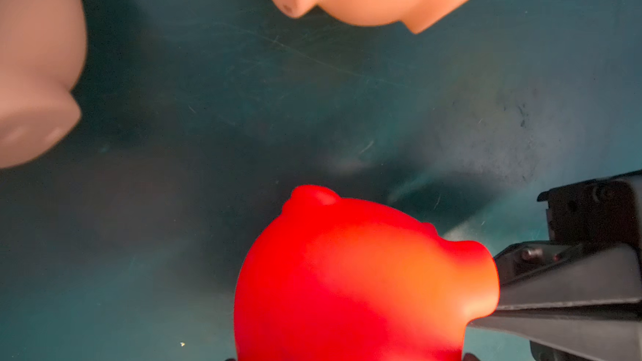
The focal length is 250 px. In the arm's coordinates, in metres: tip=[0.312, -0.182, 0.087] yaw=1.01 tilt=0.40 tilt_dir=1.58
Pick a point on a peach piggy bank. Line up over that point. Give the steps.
Peach piggy bank: pixel (360, 296)
Going straight down, the gripper lands at: (348, 350)
Gap right in the picture ~ 0.002 m
Gap up in the picture ~ 0.025 m
Picture right, in the arm's axes = (cos(yaw), sin(yaw)) = (cos(1.01), sin(1.01)) = (0.532, 0.847)
Picture up, in the arm's axes = (-sin(yaw), cos(yaw)) = (-0.847, 0.532)
Move = gap right * picture right + gap up * picture up = 0.002 * (0.532, 0.847) + 0.025 * (-0.847, 0.532) = (-0.020, 0.015) m
Target = tip + move = (0.312, -0.182) + (-0.020, 0.015) = (0.292, -0.167) m
Distance to move = sqrt((-0.020)**2 + 0.015**2) = 0.025 m
Already lined up (within 0.02 m)? 0.025 >= 0.02, so no
